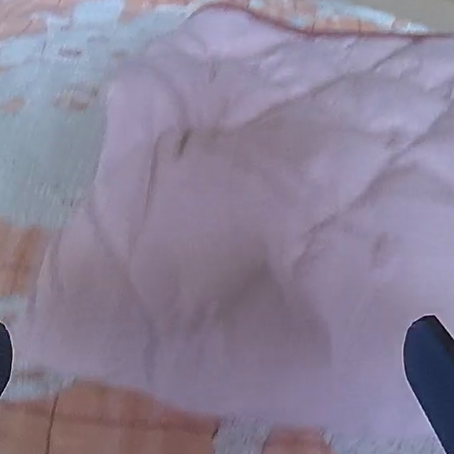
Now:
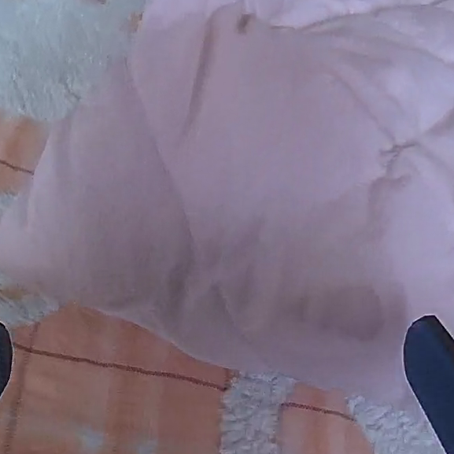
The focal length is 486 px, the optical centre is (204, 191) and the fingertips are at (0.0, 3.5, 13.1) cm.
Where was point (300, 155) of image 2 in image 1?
[236, 247]
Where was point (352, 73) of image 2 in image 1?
[277, 168]
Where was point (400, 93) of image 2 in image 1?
[321, 177]
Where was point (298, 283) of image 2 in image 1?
[242, 349]
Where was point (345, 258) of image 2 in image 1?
[277, 324]
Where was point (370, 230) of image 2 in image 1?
[297, 299]
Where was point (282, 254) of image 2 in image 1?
[226, 328]
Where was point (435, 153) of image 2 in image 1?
[353, 225]
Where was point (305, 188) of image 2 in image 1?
[239, 273]
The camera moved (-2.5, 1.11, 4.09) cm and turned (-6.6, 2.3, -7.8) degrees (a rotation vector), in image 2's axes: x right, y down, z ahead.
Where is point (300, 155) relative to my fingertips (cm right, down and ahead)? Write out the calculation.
Match in image 1: (236, 247)
Lens distortion: small
Without the rotation = (236, 247) rotated by (6.6, -2.3, 7.8) degrees = (212, 193)
Parallax in x = 212 − 300 = -88 px
Pixels from centre = 212 − 204 = 8 px
Depth = (focal length × move right − pixels from centre × move ahead) / parallax = (486 × (-2.5) − 8 × 4.09) / (-88) = (-1215 − 32.72) / (-88) = -1247.72 / (-88) = 14.2 cm
Right of the camera = (x − centre x) × depth / focal length = (300 − 204) × 14.2 / 486 = 2.8 cm
Down from the camera = (y − centre y) × depth / focal length = (155 − 191) × 14.2 / 486 = -1.1 cm
Offset = (right, down, depth) − fingertips = (2.8, -1.1, 14.2) − (0.0, 3.5, 13.1) = (2.8, -4.6, 1.1) cm
Would the fingertips close on that exact spot? no
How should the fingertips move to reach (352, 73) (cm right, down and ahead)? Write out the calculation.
Match in image 1: (277, 168)
Lens distortion: large, but it mostly cancels out here
Without the rotation = (277, 168) rotated by (6.6, -2.3, 7.8) degrees = (264, 121)
Parallax in x = 264 − 352 = -88 px
Pixels from centre = 264 − 204 = 60 px
Depth = (focal length × move right − pixels from centre × move ahead) / parallax = (486 × (-2.5) − 60 × 4.09) / (-88) = (-1215 − 245.4) / (-88) = -1460.4 / (-88) = 16.6 cm
Right of the camera ≈ 5.3 cm
Down from the camera ≈ -4.3 cm
Offset = (right, down, depth) − fingertips = (5.3, -4.3, 16.6) − (0.0, 3.5, 13.1) = (5.3, -7.8, 3.5) cm
Would the fingertips close on that exact spot? no
